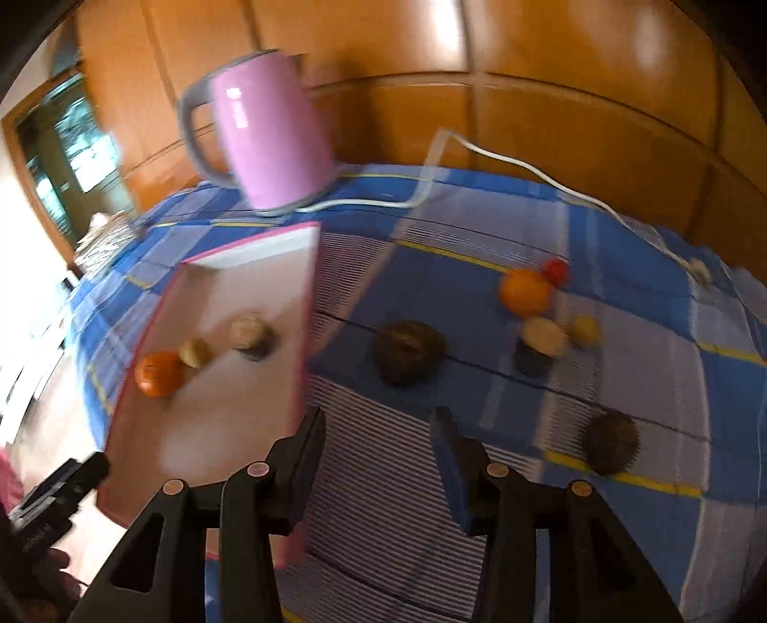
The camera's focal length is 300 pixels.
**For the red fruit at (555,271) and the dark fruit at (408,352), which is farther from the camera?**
The red fruit.

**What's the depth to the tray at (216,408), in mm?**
About 194 mm.

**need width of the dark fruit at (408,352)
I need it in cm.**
About 4.6 cm.

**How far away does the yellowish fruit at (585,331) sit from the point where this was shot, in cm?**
About 17.5 cm.

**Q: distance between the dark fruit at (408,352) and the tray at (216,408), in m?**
About 0.148 m.

